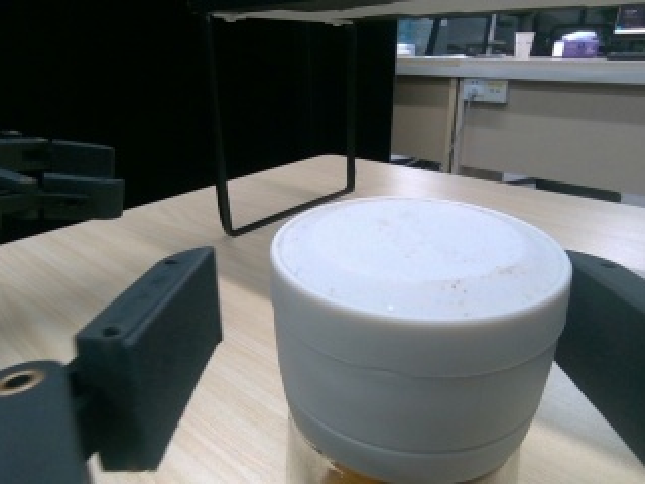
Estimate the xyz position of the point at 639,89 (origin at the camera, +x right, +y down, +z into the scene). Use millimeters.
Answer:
(847, -406, 1125)

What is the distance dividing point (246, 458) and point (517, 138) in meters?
1.320

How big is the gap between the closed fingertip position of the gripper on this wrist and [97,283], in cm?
33.6

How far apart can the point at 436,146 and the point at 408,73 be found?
24.8cm

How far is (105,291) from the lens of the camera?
366 millimetres

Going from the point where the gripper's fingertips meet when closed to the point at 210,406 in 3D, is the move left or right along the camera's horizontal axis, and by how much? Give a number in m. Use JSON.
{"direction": "left", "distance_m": 0.077}

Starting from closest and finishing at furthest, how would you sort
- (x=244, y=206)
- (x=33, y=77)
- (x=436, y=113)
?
(x=244, y=206)
(x=33, y=77)
(x=436, y=113)

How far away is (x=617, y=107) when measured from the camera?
3.804 ft

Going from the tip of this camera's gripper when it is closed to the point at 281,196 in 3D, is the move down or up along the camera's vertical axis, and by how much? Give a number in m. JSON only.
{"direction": "up", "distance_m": 0.068}

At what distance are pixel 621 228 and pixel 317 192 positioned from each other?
35.7cm

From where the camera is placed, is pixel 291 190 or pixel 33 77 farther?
pixel 33 77

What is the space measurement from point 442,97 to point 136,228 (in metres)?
1.139

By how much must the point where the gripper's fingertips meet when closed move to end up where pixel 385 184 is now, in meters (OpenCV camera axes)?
(0.073, -0.087, 0.482)

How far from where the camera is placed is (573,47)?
70.24 inches

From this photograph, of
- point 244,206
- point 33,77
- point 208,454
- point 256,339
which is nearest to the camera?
point 208,454

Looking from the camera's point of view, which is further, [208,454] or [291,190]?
[291,190]

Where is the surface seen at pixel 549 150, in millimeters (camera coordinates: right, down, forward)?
(677, -273, 1274)

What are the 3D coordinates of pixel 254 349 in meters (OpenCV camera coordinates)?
(-0.045, 0.072, 0.295)

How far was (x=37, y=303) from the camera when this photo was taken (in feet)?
1.147

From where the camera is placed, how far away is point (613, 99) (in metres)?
1.157

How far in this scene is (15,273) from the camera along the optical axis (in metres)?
0.398

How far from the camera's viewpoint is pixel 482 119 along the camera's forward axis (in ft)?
4.346

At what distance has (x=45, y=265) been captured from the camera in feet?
1.345

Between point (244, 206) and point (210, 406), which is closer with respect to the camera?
point (210, 406)

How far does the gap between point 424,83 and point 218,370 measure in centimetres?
131.4

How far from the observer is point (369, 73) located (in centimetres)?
136.7

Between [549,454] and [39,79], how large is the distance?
112.7cm
